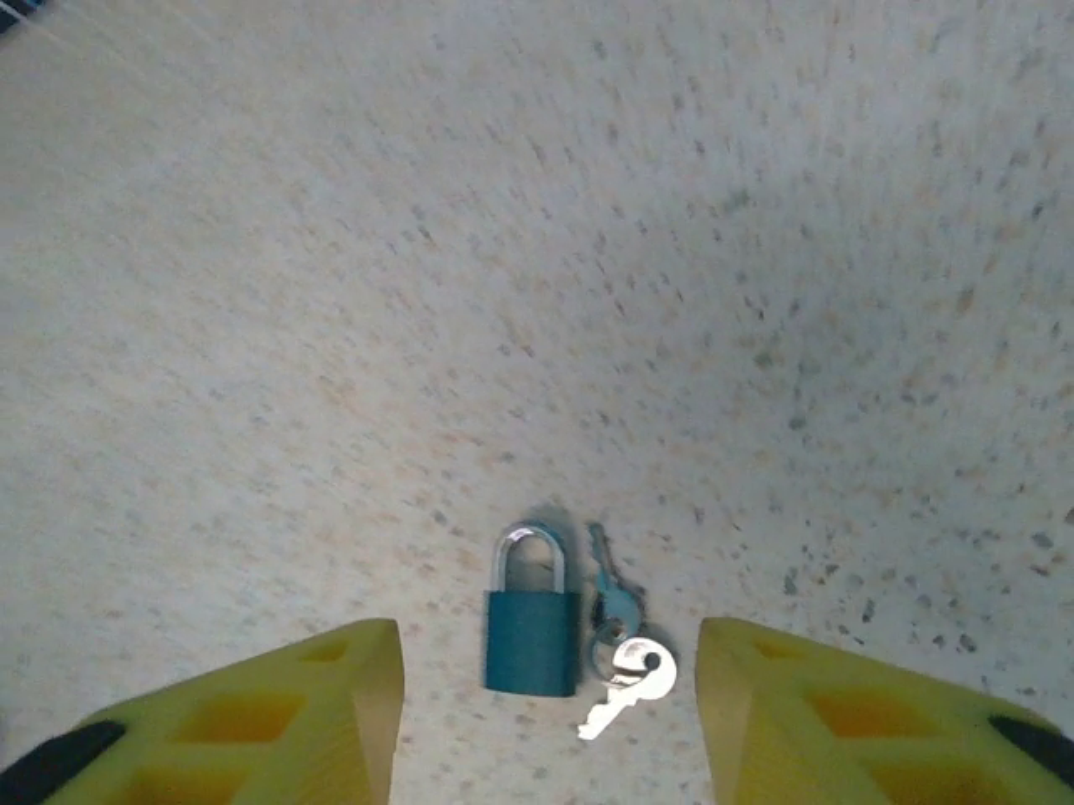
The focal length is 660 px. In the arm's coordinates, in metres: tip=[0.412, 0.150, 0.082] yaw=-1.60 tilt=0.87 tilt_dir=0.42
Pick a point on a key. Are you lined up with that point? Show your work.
Key: pixel (646, 666)
Going straight down, the gripper lands at: (688, 635)
Gap right in the image ≈ -0.011 m
Gap up in the image ≈ -0.007 m
Image right, in the arm's axes = (cos(yaw), sin(yaw)) = (cos(-1.60), sin(-1.60)) = (-0.029, -1.000)
Image up, in the arm's axes = (-sin(yaw), cos(yaw)) = (1.000, -0.029)
Move = gap right × image right + gap up × image up = -0.011 × (-0.029, -1.000) + (-0.007) × (1.000, -0.029) = (-0.007, 0.011) m
Goal = tip + move = (0.412, 0.150) + (-0.007, 0.011) = (0.405, 0.161) m
Length of the move = √((-0.007)² + 0.011²) = 0.013 m
Lined up (within 0.02 m)? 0.013 < 0.02, so yes
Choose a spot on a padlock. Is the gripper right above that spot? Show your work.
Padlock: pixel (531, 624)
Going straight down, the gripper lands at: (688, 635)
Gap right in the image ≈ -0.036 m
Gap up in the image ≈ 0.002 m
Image right, in the arm's axes = (cos(yaw), sin(yaw)) = (cos(-1.60), sin(-1.60)) = (-0.029, -1.000)
Image up, in the arm's axes = (-sin(yaw), cos(yaw)) = (1.000, -0.029)
Move = gap right × image right + gap up × image up = -0.036 × (-0.029, -1.000) + 0.002 × (1.000, -0.029) = (0.003, 0.036) m
Goal = tip + move = (0.412, 0.150) + (0.003, 0.036) = (0.415, 0.186) m
Length of the move = √(0.003² + 0.036²) = 0.036 m
Lined up (within 0.02 m)? 0.036 ≥ 0.02, so no
